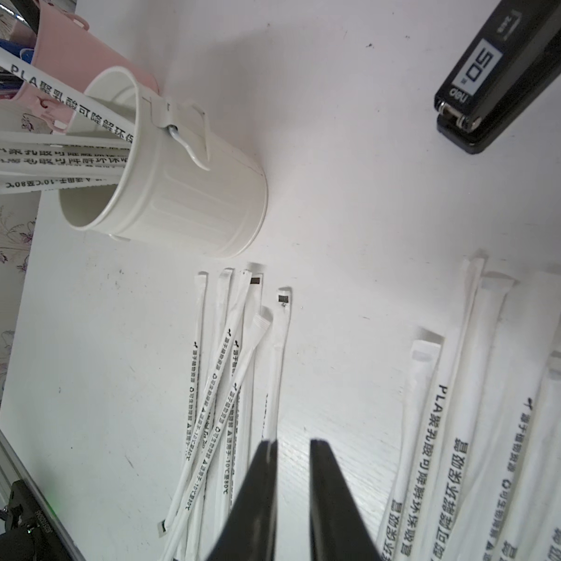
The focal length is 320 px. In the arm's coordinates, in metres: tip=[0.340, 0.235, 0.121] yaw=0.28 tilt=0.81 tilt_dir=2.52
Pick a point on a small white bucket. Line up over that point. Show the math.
Small white bucket: pixel (188, 207)
Going straight down, the gripper lands at: (392, 392)
Error right in the picture ≈ -0.106 m
Error up in the picture ≈ 0.106 m
Picture right, in the arm's axes = (cos(yaw), sin(yaw)) = (cos(0.28), sin(0.28)) = (0.961, 0.276)
Picture up, in the arm's axes = (-sin(yaw), cos(yaw)) = (-0.276, 0.961)
Move = error right * picture right + error up * picture up = -0.106 * (0.961, 0.276) + 0.106 * (-0.276, 0.961) = (-0.131, 0.073) m
New position = tip + move = (0.340, 0.235) + (-0.131, 0.073) = (0.209, 0.308) m
Distance to move = sqrt((-0.131)^2 + 0.073^2) = 0.150 m
Lined up already (within 0.02 m)? 0.150 >= 0.02, so no
